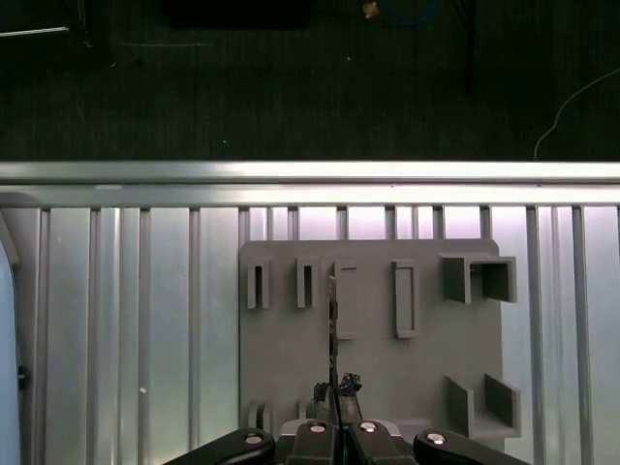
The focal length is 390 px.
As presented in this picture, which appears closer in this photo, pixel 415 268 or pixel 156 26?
pixel 415 268

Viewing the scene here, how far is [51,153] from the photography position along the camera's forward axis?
1.098 meters

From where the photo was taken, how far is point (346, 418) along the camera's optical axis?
0.420 ft

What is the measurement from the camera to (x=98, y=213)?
307 mm

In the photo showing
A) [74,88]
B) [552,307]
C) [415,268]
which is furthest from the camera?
[74,88]

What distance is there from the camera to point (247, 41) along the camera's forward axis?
1111mm

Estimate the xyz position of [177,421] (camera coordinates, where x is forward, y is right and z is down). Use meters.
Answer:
(0.299, -0.103, 0.145)

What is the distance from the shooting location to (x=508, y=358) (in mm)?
308

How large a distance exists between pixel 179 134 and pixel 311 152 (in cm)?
38.2

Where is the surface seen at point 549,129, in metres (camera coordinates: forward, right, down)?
(1.136, 0.721, -0.324)

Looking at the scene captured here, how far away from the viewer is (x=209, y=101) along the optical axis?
3.616ft

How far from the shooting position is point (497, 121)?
1.129 m

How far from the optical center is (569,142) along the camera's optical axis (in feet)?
3.732

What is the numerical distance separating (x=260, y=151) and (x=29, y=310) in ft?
2.835

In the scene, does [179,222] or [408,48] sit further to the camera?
[408,48]

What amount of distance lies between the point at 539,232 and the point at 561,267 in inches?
1.37

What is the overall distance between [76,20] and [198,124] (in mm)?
402

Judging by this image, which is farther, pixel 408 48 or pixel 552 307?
pixel 408 48

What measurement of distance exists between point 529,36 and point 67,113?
4.560 ft

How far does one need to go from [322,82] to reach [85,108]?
2.258 ft

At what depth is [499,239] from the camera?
1.028 feet

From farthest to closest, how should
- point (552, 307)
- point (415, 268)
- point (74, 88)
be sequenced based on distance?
point (74, 88) → point (552, 307) → point (415, 268)

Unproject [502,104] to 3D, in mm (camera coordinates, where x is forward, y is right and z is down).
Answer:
(1132, 575, -397)
